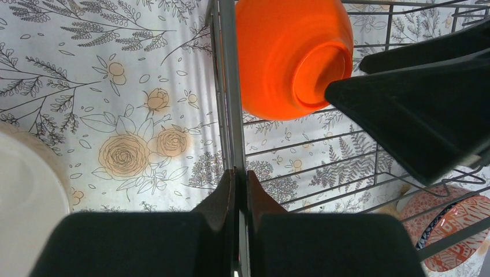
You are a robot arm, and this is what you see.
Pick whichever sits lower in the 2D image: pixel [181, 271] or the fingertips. Pixel [181, 271]
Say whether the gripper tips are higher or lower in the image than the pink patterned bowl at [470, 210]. Higher
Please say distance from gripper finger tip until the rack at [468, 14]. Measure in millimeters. ~405mm
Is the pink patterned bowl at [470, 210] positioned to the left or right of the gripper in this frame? Right
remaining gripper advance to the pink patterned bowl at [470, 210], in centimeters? ~5.7cm
